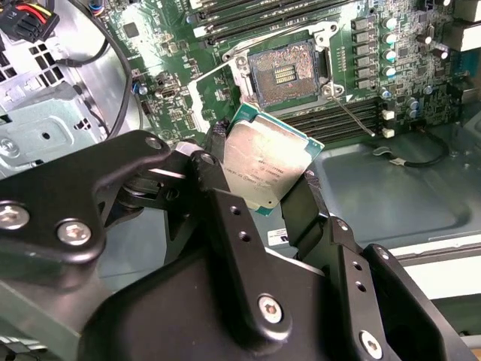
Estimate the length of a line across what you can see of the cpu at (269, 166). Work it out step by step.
Real size ≈ 4.2 cm
Edges: (224, 141), (296, 181)
Size in pixels = √((296 − 224)² + (181 − 141)²) = 82 px
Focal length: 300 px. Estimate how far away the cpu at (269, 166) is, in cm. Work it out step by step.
Distance = focal length × real size ÷ size in pixels = 300 × 4.2 ÷ 82 = 15.4 cm
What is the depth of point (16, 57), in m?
0.236
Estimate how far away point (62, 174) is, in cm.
7.4
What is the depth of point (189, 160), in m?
0.117
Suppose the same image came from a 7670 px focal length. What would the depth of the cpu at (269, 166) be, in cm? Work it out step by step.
Distance = focal length × real size ÷ size in pixels = 7670 × 4.2 ÷ 82 = 392.9 cm
